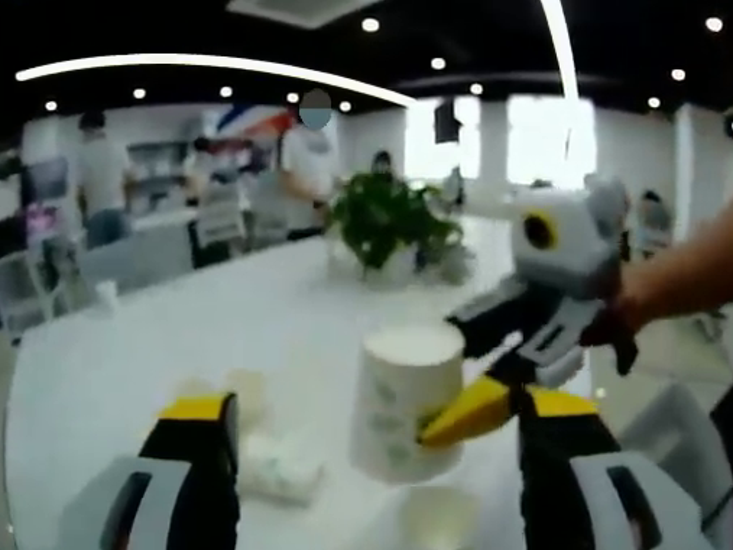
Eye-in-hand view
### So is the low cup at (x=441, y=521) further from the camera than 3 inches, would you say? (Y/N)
Y

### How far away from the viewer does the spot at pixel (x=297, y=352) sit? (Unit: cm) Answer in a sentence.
Measured from the camera, the spot at pixel (x=297, y=352) is 57.1 centimetres away.

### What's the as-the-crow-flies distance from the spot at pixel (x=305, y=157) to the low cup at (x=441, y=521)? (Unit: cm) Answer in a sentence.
The real-world distance between the spot at pixel (x=305, y=157) and the low cup at (x=441, y=521) is approximately 156.6 centimetres.

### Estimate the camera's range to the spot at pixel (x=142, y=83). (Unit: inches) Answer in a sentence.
The range from the camera to the spot at pixel (x=142, y=83) is 119.6 inches.

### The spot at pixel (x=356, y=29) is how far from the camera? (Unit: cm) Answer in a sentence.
In camera coordinates, the spot at pixel (x=356, y=29) has a depth of 279.6 centimetres.

